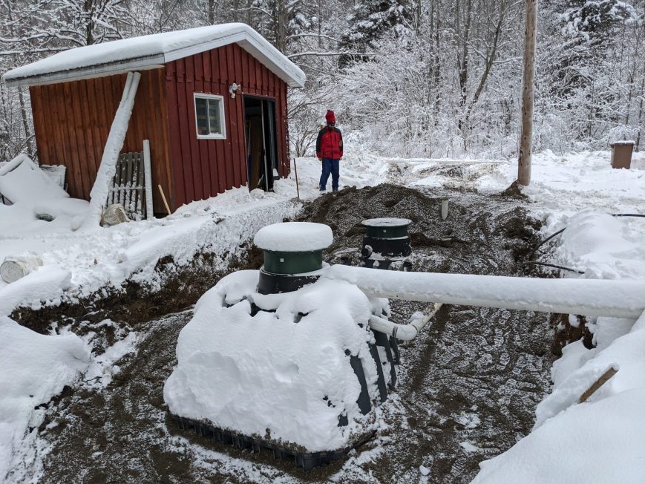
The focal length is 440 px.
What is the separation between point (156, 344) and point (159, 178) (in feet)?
11.7

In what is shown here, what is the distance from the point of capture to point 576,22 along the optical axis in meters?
18.8

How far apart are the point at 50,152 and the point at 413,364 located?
833 centimetres

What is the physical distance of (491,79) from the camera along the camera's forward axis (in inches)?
765

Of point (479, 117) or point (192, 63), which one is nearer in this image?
point (192, 63)

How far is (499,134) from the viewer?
1793cm

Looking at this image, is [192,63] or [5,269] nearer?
[5,269]

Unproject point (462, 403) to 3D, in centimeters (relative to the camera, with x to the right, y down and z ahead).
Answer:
(119, 136, 371)

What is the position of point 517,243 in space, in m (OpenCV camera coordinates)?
(2.99, 0.02, 6.72)

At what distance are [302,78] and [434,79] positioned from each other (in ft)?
34.6

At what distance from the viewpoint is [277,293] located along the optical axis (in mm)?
3674

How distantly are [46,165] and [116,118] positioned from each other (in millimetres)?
2730

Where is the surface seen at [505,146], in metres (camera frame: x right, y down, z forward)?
(6.95, -3.63, 16.71)

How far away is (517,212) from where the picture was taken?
740 cm

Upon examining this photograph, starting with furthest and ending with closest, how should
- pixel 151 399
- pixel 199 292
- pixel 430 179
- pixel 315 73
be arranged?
pixel 315 73, pixel 430 179, pixel 199 292, pixel 151 399

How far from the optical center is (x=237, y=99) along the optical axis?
902cm

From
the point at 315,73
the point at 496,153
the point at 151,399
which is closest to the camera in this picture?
the point at 151,399

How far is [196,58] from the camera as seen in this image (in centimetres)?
794

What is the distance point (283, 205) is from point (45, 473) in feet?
20.1

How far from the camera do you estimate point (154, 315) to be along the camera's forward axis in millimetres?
5604

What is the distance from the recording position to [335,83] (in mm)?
18016

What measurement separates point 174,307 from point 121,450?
254cm
